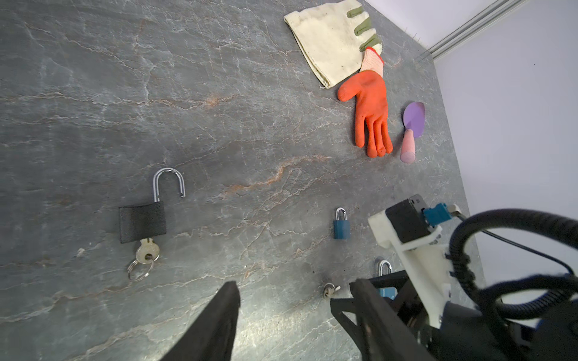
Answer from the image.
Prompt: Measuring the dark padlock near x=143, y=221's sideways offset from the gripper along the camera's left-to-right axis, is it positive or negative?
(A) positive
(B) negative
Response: (B)

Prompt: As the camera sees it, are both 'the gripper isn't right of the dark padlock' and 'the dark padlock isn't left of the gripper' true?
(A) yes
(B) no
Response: (B)

